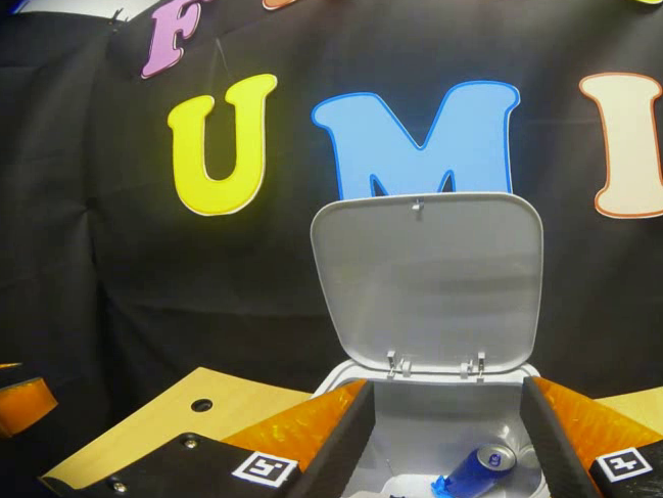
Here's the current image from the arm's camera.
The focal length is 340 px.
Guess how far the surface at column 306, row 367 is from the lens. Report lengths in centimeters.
About 68.1 centimeters
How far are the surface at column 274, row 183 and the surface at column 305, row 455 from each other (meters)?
About 0.547 meters
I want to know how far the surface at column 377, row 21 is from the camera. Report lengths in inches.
About 17.6 inches
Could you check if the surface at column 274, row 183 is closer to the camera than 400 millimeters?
No
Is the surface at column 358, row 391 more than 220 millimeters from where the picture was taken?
No
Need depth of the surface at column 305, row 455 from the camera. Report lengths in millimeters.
About 87 millimeters
